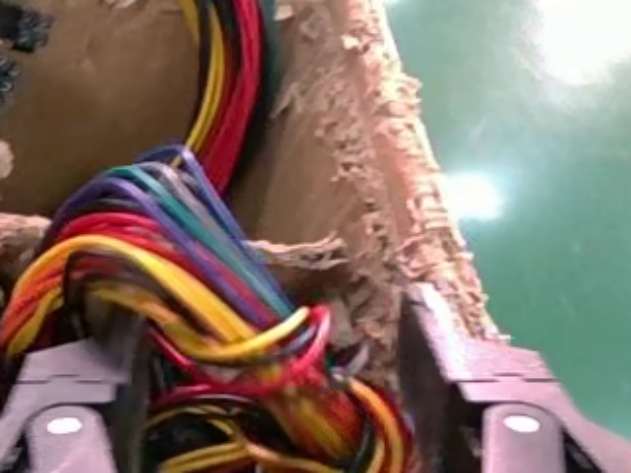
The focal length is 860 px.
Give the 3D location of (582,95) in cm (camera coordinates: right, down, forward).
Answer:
(67.4, -35.7, 232.0)

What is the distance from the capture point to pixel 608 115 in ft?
7.581

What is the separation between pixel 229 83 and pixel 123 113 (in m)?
0.034

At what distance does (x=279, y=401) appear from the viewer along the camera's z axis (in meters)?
0.166

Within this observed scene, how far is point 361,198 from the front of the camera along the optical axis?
218 millimetres

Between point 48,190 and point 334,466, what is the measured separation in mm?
141

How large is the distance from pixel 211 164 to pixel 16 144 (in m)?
0.059

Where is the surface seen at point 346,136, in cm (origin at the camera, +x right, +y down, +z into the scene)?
(0.7, -2.6, 23.2)

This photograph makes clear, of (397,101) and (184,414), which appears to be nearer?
(184,414)

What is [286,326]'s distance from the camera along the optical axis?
0.532ft

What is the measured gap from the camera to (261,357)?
0.160m

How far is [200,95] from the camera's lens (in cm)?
24.9

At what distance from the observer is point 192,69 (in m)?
0.250

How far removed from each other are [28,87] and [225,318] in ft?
0.402

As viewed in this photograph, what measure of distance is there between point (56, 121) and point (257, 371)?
124mm

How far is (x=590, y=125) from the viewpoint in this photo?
225.5cm

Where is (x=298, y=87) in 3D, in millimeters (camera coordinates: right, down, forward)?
(-6, -42, 251)

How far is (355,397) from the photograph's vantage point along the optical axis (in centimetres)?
17.0

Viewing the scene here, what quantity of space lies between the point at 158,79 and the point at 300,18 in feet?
0.145
